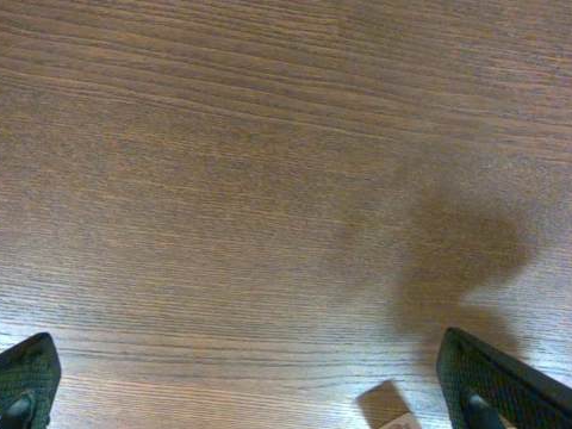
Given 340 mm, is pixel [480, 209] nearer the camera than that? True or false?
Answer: True.
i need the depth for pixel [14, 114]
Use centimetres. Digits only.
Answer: 20.7
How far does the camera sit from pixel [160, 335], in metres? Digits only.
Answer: 0.242
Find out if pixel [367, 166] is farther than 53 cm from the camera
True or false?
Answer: False.
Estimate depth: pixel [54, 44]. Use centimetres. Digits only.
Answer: 20.3
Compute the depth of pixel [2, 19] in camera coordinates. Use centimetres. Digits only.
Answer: 19.7
